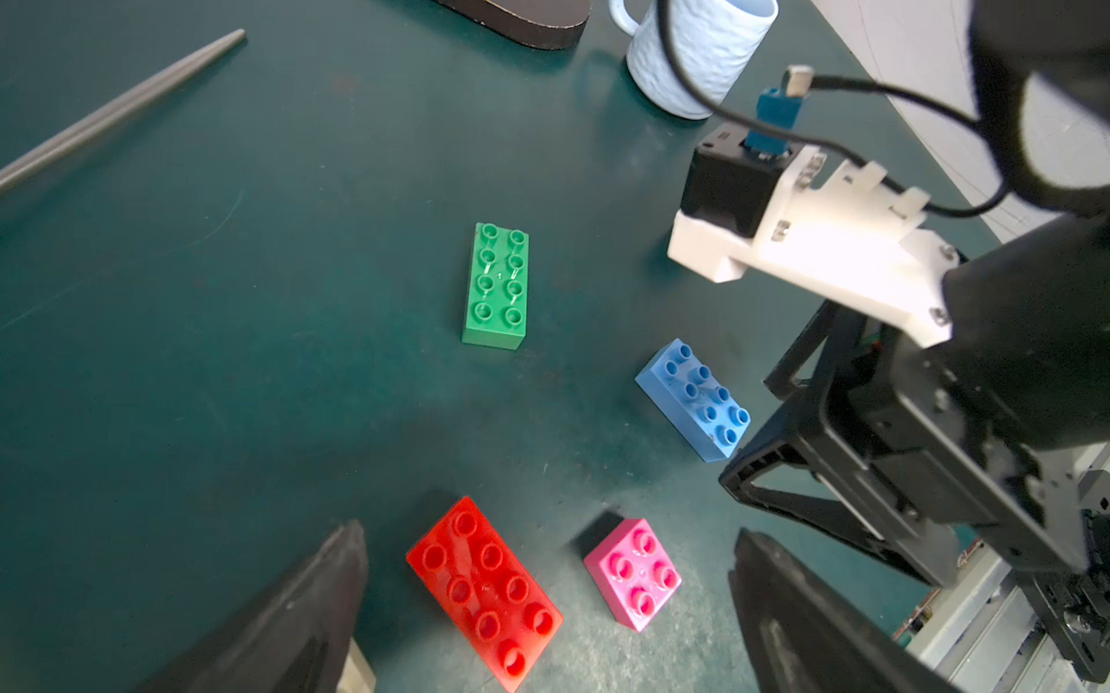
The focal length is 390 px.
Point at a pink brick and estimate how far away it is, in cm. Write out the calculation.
Location: (630, 566)
Endpoints: (602, 594), (666, 554)
Size in pixels = √((666 − 602)² + (594 − 554)²) = 75 px
True size ≈ 3.4 cm
Distance from the camera = focal length × true size ÷ size in pixels = 390 × 3.4 ÷ 75 = 17.7 cm
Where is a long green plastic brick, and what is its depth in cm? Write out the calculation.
Location: (495, 325)
Endpoints: (492, 345), (506, 229)
Size in pixels = √((506 − 492)² + (345 − 229)²) = 117 px
True size ≈ 6.6 cm
Distance from the camera = focal length × true size ÷ size in pixels = 390 × 6.6 ÷ 117 = 22.0 cm
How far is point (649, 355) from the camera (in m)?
0.247
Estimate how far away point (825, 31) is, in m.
0.577
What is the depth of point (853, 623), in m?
0.066
